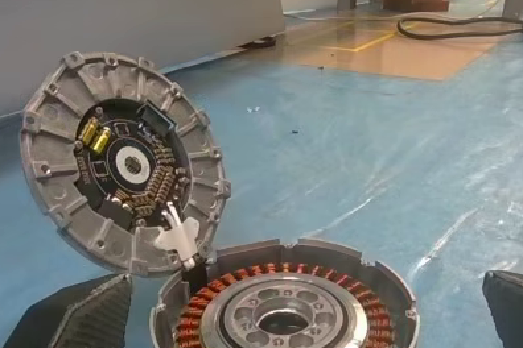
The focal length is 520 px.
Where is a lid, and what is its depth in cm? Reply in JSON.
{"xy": [118, 149], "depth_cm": 20.8}
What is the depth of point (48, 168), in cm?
17.9
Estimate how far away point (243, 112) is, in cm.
50.8
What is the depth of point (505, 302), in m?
0.095
